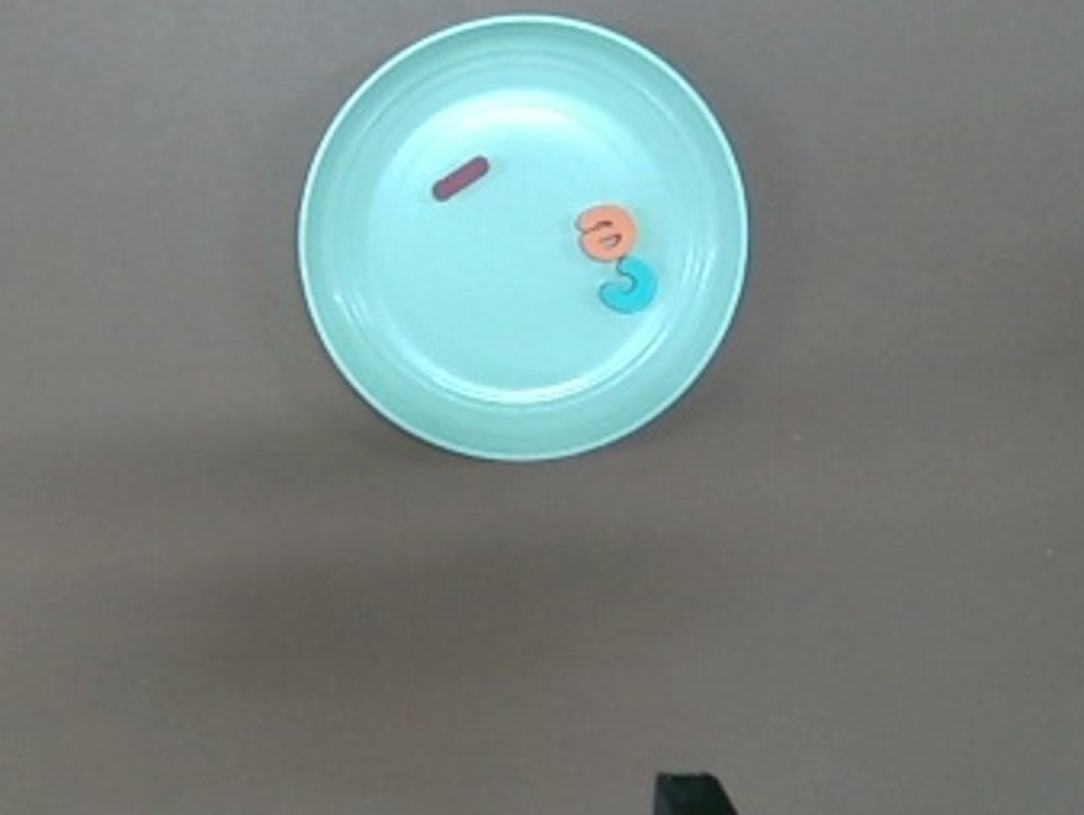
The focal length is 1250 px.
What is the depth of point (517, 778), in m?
0.612
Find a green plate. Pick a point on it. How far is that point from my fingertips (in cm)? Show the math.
Where the fingertips would meet: at (291, 801), depth ≈ 16.4 cm
Green plate: at (482, 319), depth ≈ 57.2 cm
Forward = object depth − fingertip depth = 57.2 − 16.4 = 40.8 cm
Right of the fingertips ≈ 6.2 cm
Down from the fingertips ≈ -6.8 cm
Straight-line distance = √(forward² + right² + down²) = √(40.8² + 6.2² + (-6.8)²) = 41.8 cm
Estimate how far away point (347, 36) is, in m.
0.563
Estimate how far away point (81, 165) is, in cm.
57.5
